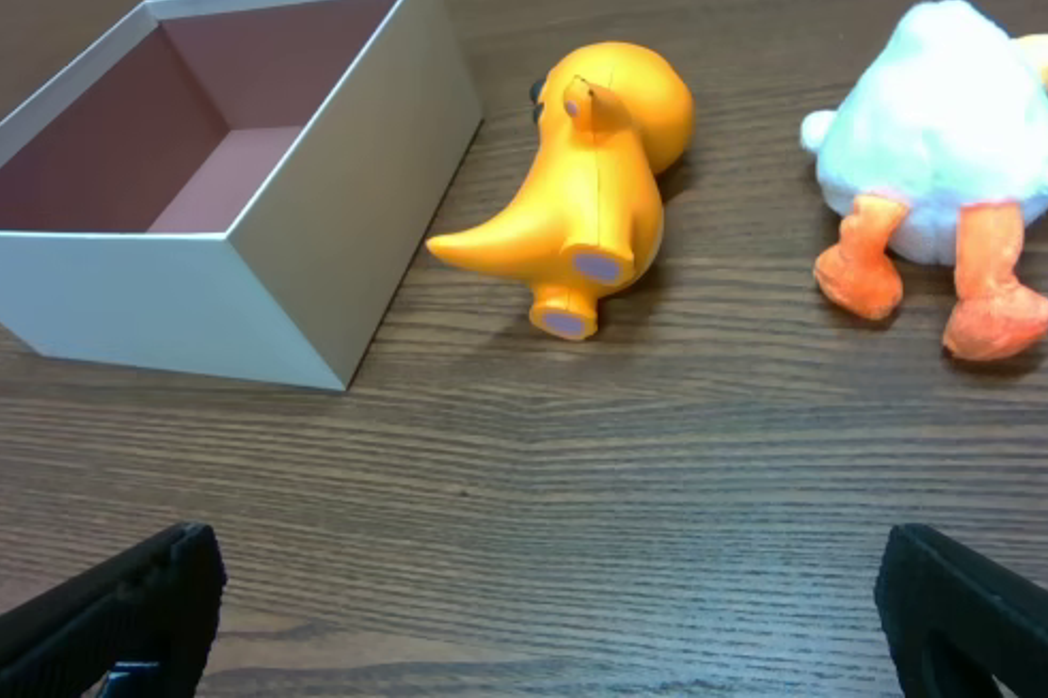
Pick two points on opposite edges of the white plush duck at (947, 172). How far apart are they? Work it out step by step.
Real span ≈ 10.0 cm
Opposite edges: (894, 313), (1002, 28)
Span in pixels = √((1002 - 894)² + (313 - 28)²) = 305 px
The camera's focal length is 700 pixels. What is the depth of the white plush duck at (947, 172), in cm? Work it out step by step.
Distance = focal length · real span / span in pixels = 700 · 10.0 / 305 = 23.0 cm
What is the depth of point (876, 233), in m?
0.23
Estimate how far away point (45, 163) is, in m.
0.35
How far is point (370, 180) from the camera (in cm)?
30.4
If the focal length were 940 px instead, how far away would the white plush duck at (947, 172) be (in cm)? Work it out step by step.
Distance = focal length · real span / span in pixels = 940 · 10.0 / 305 = 30.8 cm
